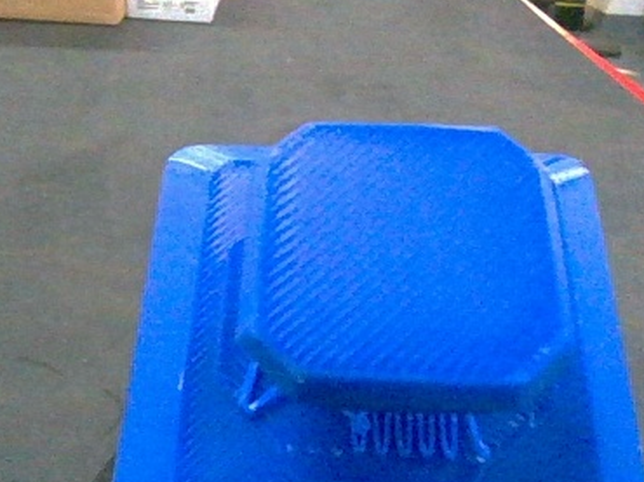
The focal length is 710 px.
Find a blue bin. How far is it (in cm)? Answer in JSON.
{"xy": [380, 427], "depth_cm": 6.4}
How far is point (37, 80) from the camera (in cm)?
91.9
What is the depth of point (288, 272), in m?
0.065
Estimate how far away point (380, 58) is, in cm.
108.8
